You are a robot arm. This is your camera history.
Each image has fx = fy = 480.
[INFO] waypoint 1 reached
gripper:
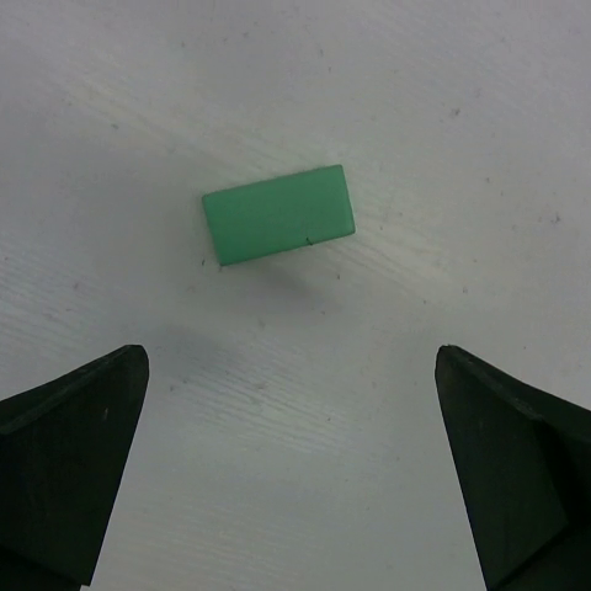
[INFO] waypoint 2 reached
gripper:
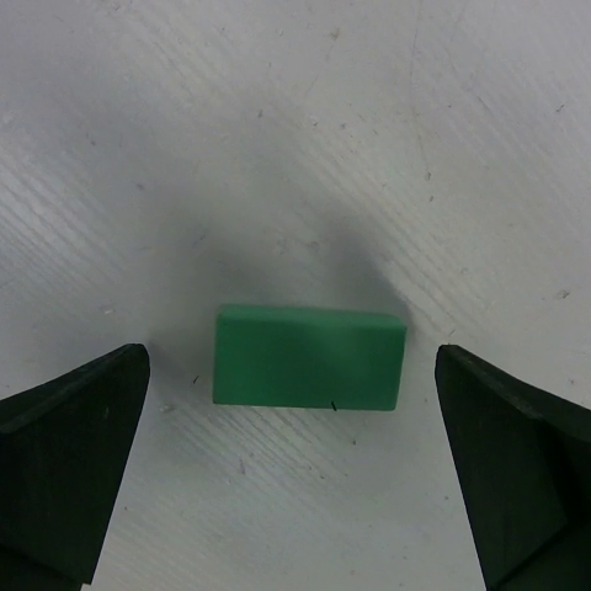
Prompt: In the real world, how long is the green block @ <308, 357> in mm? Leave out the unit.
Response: 58

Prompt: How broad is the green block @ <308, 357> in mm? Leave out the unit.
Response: 31

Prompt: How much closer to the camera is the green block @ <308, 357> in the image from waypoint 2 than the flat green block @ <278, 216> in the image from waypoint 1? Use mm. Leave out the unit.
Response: 47

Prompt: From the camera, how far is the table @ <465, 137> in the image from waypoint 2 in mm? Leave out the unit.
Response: 151

